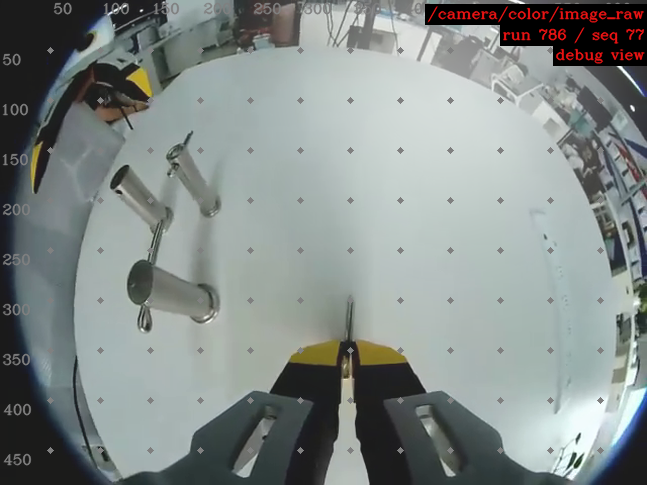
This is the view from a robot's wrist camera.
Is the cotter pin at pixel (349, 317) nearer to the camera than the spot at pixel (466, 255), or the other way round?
the cotter pin at pixel (349, 317)

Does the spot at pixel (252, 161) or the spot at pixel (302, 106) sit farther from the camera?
the spot at pixel (302, 106)

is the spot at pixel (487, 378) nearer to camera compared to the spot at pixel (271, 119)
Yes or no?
yes

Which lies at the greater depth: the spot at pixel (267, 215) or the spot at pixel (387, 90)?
the spot at pixel (387, 90)

